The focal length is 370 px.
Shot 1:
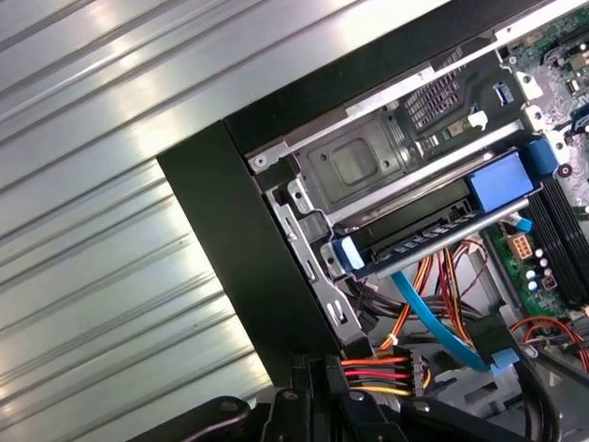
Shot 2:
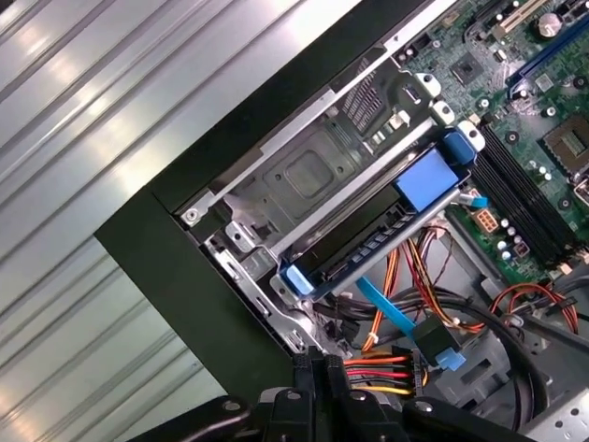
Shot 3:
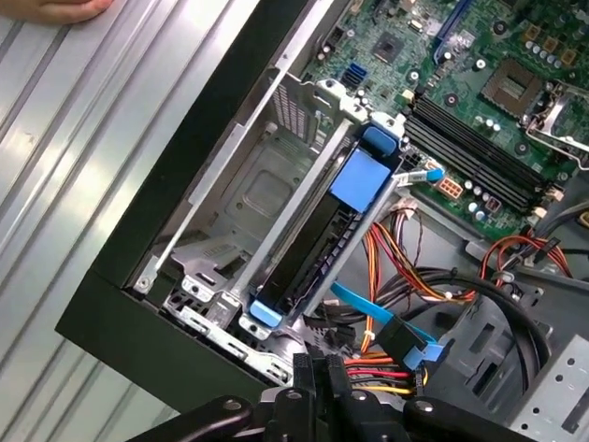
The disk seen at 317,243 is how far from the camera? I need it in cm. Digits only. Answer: 19.1
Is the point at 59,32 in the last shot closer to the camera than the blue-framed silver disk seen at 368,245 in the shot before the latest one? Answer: Nope
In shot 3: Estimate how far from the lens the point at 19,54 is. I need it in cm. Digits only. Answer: 34.5
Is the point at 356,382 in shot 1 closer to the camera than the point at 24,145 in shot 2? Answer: Yep
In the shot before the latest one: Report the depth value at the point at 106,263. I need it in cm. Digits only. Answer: 35.3
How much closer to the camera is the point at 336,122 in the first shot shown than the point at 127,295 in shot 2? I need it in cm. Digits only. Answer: 18.0
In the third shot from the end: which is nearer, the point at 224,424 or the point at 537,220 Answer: point at 224,424
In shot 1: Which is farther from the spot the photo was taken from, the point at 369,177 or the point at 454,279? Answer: point at 369,177
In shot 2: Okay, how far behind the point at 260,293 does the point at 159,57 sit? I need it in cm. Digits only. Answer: 16.7
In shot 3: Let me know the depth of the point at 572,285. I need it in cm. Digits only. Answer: 24.0
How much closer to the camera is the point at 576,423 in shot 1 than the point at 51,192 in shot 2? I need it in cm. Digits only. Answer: 12.2
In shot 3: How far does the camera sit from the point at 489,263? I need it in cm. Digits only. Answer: 32.8
